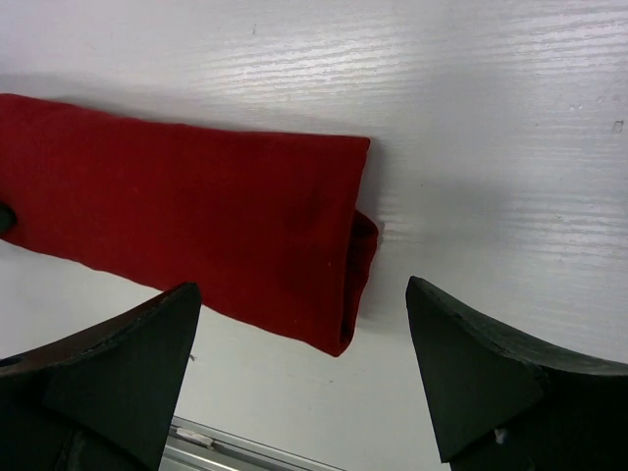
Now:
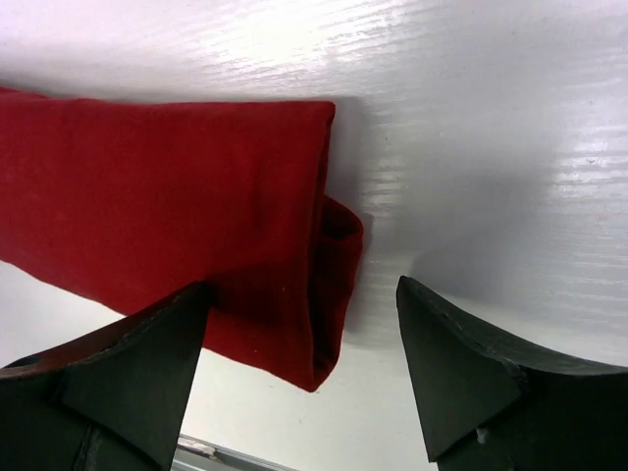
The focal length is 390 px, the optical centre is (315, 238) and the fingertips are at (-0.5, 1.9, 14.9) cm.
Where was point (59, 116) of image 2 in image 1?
[167, 135]
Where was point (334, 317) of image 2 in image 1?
[351, 301]
